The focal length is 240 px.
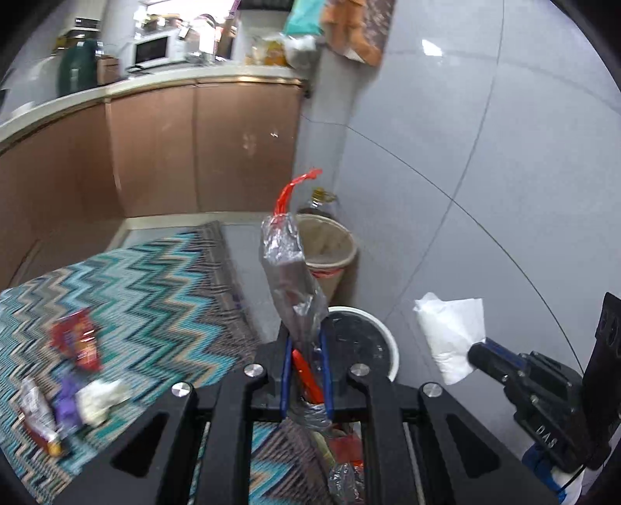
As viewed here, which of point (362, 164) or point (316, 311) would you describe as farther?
point (362, 164)

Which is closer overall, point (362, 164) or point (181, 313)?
point (181, 313)

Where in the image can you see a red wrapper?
(76, 342)

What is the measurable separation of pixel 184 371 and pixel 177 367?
0.011 m

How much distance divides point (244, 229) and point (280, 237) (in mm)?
1144

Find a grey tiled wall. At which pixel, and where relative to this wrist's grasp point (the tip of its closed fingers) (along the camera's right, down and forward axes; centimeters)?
[485,175], offset (29.6, -17.7, 16.4)

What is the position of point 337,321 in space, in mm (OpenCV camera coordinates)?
(78, 153, 597)

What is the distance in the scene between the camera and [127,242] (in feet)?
3.240

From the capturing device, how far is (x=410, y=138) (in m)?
0.475

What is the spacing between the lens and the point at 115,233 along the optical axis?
905mm

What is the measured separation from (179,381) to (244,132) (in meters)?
0.984

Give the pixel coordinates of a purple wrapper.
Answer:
[66,396]

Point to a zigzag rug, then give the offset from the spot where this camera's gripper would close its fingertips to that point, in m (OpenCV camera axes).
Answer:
(148, 288), offset (-0.233, 0.004, 0.161)

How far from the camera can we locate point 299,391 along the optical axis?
0.102m

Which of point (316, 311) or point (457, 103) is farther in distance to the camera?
point (457, 103)

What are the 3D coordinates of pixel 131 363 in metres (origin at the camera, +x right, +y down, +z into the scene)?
(-0.210, 0.121, 0.208)

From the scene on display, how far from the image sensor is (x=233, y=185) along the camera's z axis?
106.7 cm

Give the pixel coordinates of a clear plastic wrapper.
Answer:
[289,272]

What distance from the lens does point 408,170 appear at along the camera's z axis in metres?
0.499

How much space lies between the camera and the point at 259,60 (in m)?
1.002

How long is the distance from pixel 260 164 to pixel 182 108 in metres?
0.455

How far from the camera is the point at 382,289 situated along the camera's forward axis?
64.6cm
